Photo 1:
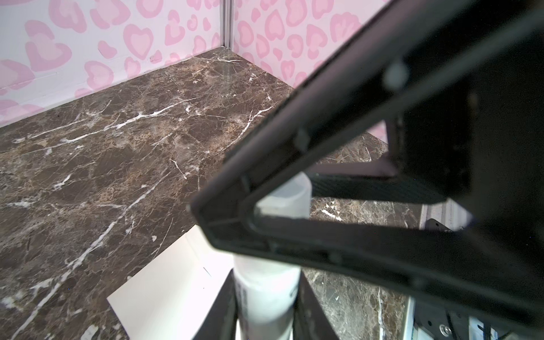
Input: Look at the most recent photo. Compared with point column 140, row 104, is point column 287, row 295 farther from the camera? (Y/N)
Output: N
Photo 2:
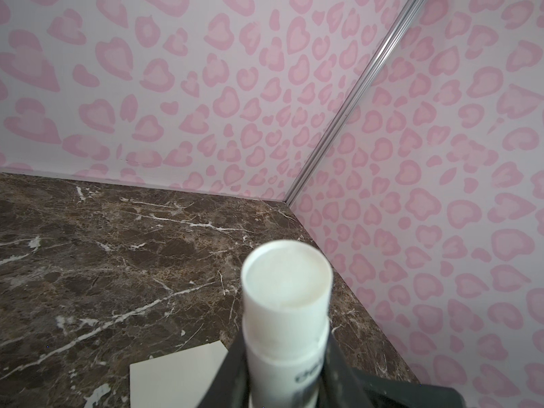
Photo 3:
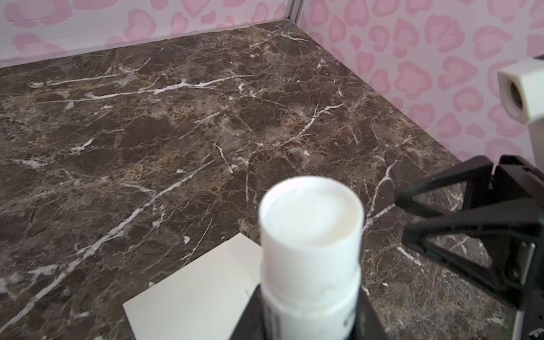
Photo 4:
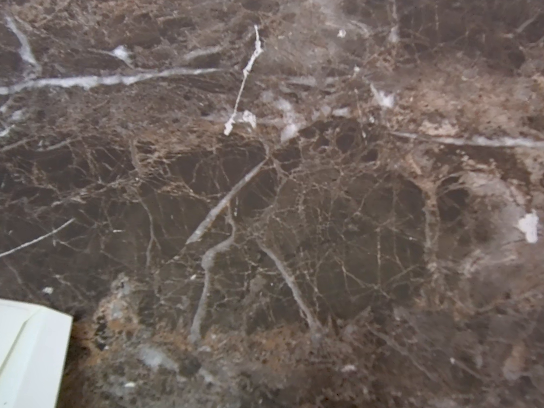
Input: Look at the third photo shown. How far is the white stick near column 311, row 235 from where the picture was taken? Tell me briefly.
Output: The depth is 5.9 cm.
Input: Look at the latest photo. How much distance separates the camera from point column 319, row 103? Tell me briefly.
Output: It's about 14.6 cm away.
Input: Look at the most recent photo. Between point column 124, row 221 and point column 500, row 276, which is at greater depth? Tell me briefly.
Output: That's point column 124, row 221.
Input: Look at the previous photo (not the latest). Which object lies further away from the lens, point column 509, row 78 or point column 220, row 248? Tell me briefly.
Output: The more distant is point column 220, row 248.
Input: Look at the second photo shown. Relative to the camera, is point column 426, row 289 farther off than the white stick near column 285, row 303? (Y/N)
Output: Y
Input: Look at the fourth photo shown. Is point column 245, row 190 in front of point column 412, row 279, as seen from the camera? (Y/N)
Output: N
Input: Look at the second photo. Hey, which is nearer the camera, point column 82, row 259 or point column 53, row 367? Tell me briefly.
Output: It looks like point column 53, row 367 is nearer.
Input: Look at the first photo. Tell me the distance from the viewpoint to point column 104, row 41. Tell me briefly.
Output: Estimated at 41.8 cm.
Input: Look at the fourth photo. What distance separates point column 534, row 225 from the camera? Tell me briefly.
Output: Looks like 11.1 cm.
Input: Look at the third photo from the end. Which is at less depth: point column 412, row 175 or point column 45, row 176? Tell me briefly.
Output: Point column 45, row 176 is nearer.
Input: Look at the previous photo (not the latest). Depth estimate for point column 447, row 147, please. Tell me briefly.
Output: It's 61.7 cm away.
